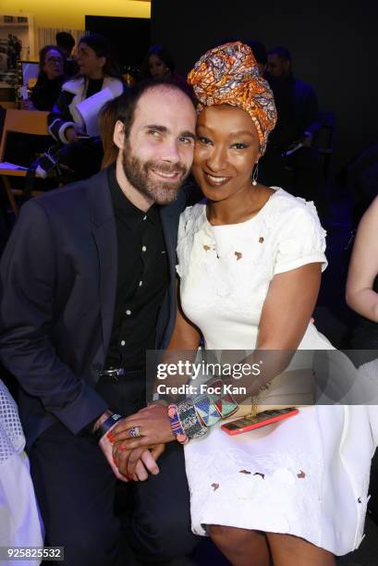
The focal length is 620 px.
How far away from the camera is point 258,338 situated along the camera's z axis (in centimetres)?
193

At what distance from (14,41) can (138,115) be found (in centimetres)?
1035

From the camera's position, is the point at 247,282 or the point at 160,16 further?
the point at 160,16

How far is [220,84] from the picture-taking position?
193 cm

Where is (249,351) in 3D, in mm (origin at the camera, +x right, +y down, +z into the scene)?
(197, 226, 2041)

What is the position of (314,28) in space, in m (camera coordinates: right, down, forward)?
(1.80, -3.65, 8.90)

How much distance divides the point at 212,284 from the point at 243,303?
0.42 ft

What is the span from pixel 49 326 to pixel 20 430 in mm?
360

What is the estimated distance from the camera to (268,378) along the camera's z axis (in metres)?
1.92

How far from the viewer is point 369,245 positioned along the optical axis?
225cm

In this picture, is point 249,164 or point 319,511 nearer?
point 319,511

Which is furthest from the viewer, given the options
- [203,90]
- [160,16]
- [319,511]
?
[160,16]

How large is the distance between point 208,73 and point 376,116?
337 inches

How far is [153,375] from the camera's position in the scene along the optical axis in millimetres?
2219

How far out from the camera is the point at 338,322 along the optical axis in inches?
174

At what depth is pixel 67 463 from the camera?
6.40 feet

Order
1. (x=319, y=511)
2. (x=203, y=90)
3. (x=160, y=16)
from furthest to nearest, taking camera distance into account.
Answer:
(x=160, y=16)
(x=203, y=90)
(x=319, y=511)

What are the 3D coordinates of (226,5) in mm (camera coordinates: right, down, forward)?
(509, -3734, 8352)

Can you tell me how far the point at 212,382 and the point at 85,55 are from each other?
12.3ft

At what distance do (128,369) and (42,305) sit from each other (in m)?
0.42

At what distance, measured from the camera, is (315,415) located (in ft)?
6.11

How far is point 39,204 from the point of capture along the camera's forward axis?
6.23 ft

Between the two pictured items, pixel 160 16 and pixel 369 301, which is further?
pixel 160 16
